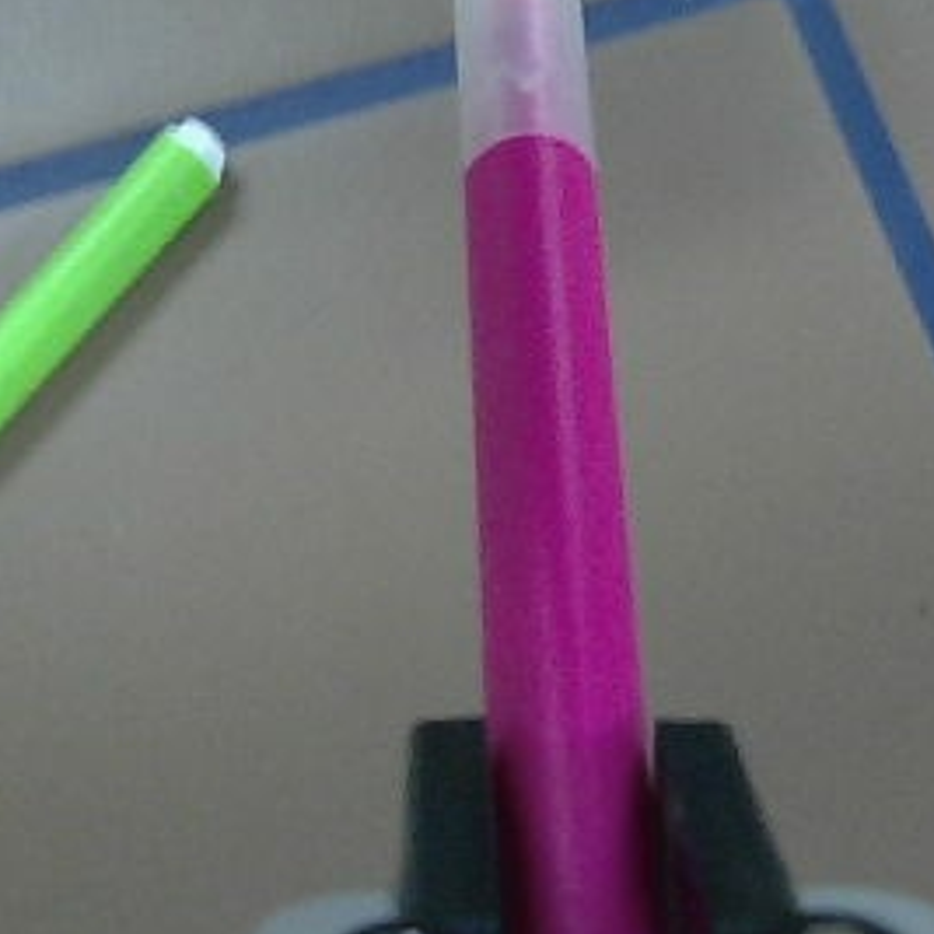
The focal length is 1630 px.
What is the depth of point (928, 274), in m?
0.330
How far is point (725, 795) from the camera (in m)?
0.131
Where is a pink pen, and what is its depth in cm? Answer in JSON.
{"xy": [564, 701], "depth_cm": 14.1}
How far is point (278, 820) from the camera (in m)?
0.295
